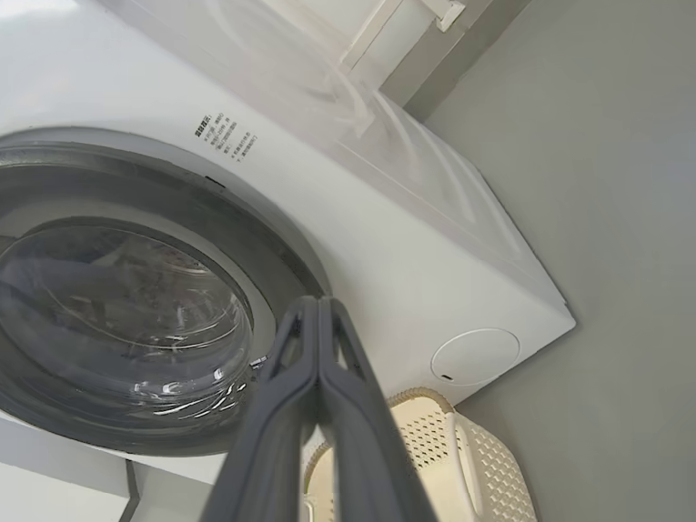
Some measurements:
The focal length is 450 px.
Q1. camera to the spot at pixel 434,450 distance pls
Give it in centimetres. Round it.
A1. Roughly 56 cm.

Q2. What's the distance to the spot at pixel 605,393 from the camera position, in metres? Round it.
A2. Roughly 0.49 m.

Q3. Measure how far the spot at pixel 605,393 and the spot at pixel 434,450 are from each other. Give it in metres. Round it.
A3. Roughly 0.20 m.

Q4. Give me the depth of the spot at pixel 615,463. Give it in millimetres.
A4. Roughly 448 mm.

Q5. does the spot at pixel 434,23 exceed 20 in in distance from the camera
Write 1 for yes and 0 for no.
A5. 1

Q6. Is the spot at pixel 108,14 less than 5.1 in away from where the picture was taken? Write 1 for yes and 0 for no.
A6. 0

